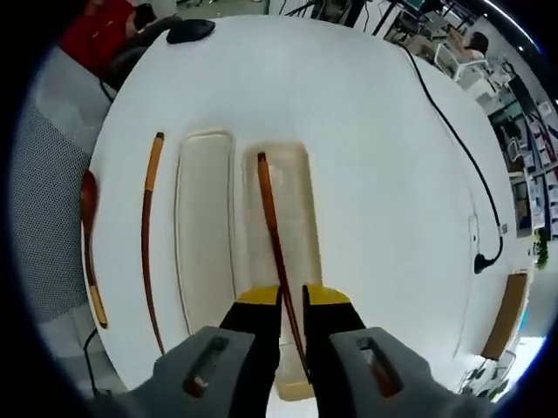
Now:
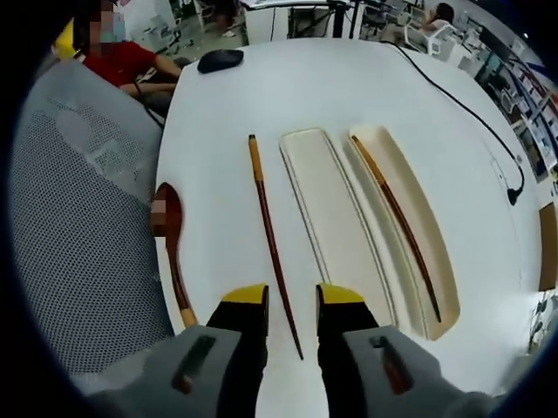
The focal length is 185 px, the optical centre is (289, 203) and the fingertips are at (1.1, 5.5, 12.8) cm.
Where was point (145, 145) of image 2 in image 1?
[96, 112]
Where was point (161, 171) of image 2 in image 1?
[97, 150]
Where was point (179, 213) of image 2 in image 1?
[93, 200]
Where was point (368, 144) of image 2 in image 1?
[276, 169]
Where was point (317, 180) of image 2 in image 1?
[199, 201]
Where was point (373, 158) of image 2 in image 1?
[273, 190]
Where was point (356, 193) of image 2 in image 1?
[235, 229]
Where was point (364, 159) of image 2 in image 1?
[260, 188]
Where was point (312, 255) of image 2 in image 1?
[174, 277]
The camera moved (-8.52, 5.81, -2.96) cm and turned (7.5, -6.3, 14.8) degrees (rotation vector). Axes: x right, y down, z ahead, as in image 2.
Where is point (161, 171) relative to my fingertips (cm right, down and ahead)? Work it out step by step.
In image 1: (97, 150)
Lens distortion: too large to triangulate
Depth by eye ≈ 19.5 cm
Right of the camera ≈ -16.5 cm
Down from the camera ≈ -4.1 cm
Offset = (right, down, depth) − fingertips = (-16.5, -4.1, 19.5) − (1.1, 5.5, 12.8) = (-17.6, -9.6, 6.7) cm
Is that point where the fingertips would close? no
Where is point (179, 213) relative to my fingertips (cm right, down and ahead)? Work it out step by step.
In image 1: (93, 200)
Lens distortion: too large to triangulate
Depth by eye ≈ 16.6 cm
Right of the camera ≈ -11.3 cm
Down from the camera ≈ 1.1 cm
Offset = (right, down, depth) − fingertips = (-11.3, 1.1, 16.6) − (1.1, 5.5, 12.8) = (-12.4, -4.4, 3.8) cm
Is that point where the fingertips would close? no
